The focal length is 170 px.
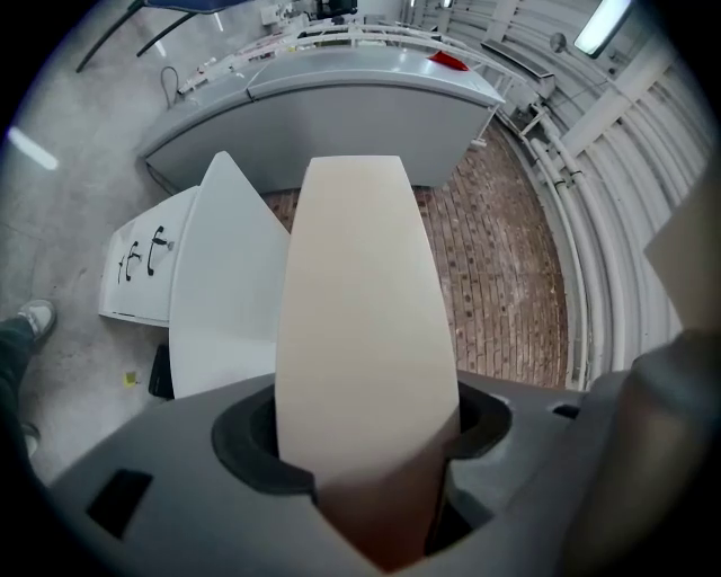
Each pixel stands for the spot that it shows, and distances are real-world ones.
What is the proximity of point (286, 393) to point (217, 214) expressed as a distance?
1.195 feet

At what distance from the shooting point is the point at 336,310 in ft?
0.278

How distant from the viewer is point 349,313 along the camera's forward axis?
0.276 ft

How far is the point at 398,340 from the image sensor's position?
79mm

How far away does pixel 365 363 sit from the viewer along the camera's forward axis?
7.4cm

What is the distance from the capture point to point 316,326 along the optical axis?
0.267ft

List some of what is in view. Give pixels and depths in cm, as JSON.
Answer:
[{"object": "table", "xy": [224, 294], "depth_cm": 29.2}, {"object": "board", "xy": [362, 316], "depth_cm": 8.4}]

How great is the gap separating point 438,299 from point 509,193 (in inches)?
59.80

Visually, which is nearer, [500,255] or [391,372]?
[391,372]

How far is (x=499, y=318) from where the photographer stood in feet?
2.583

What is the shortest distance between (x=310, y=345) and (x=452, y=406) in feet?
0.242

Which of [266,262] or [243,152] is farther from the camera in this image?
[243,152]

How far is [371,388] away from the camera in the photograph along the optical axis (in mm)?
70

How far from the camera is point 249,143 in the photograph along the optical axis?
478 mm

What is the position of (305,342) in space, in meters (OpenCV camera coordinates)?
(-0.027, 0.027, 0.078)

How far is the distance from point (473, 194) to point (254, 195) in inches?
46.94

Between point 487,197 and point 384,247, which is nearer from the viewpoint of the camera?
point 384,247

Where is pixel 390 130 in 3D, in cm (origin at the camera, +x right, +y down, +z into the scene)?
(10.5, -59.0, 49.9)
